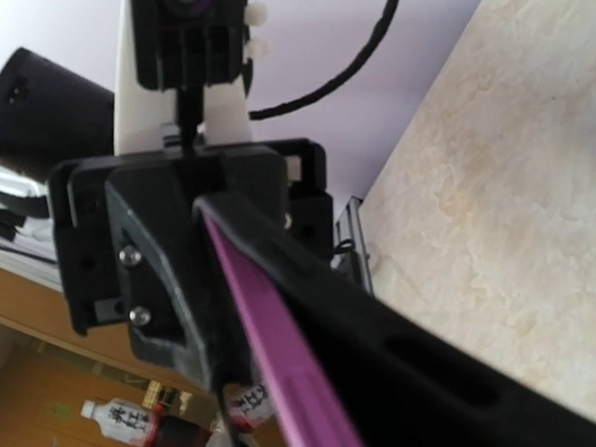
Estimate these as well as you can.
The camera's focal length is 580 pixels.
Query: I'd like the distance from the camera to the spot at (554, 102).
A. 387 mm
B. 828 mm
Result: A
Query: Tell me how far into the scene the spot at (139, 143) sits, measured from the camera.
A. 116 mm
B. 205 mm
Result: B
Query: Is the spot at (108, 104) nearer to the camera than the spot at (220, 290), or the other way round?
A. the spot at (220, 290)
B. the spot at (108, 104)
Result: A
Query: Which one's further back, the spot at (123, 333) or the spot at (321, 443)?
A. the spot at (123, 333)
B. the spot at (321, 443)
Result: A
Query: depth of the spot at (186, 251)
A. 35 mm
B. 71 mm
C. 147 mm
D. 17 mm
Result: C
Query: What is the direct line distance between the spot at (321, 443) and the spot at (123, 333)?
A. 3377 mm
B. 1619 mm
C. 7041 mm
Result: B
